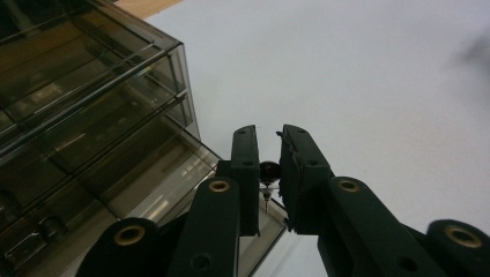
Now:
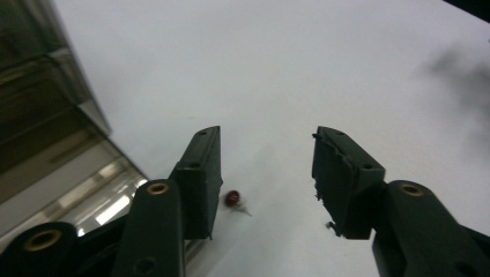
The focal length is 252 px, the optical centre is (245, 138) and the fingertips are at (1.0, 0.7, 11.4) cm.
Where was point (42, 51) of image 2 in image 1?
[174, 94]
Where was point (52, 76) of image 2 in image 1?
[176, 110]
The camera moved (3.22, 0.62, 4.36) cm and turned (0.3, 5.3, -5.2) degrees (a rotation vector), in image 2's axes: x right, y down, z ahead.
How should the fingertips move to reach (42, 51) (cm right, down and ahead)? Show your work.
Same point in image 1: (174, 94)
Lens distortion: small
With the camera's turn undone = (174, 94) rotated by (-0.3, -5.3, 5.2) degrees = (153, 87)
Shift in x = 153 - 42 = 111 px
Pixels from centre = 153 - 245 = -92 px
Depth = (focal length · move right - pixels from centre · move ahead) / shift = (252 · 3.22 - (-92) · 4.36) / 111 = (811.44 - (-401.12)) / 111 = 1212.56 / 111 = 10.9 cm
Right of the camera = (x - centre x) · depth / focal length = (42 - 245) · 10.9 / 252 = -8.8 cm
Down from the camera = (y - centre y) · depth / focal length = (51 - 138) · 10.9 / 252 = -3.8 cm
From the fingertips = (right, down, depth) - fingertips = (-8.8, -3.8, 10.9) - (1.0, 0.7, 11.4) = (-9.8, -4.5, -0.5) cm
Between the fingers? no
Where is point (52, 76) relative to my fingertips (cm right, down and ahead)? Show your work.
Same point in image 1: (176, 110)
Lens distortion: small
With the camera's turn undone = (176, 110) rotated by (-0.3, -5.3, 5.2) degrees = (153, 103)
Shift in x = 153 - 52 = 101 px
Pixels from centre = 153 - 245 = -92 px
Depth = (focal length · move right - pixels from centre · move ahead) / shift = (252 · 3.22 - (-92) · 4.36) / 101 = (811.44 - (-401.12)) / 101 = 1212.56 / 101 = 12.0 cm
Right of the camera = (x - centre x) · depth / focal length = (52 - 245) · 12.0 / 252 = -9.2 cm
Down from the camera = (y - centre y) · depth / focal length = (76 - 138) · 12.0 / 252 = -3.0 cm
From the fingertips = (right, down, depth) - fingertips = (-9.2, -3.0, 12.0) - (1.0, 0.7, 11.4) = (-10.2, -3.7, 0.6) cm
Between the fingers? no
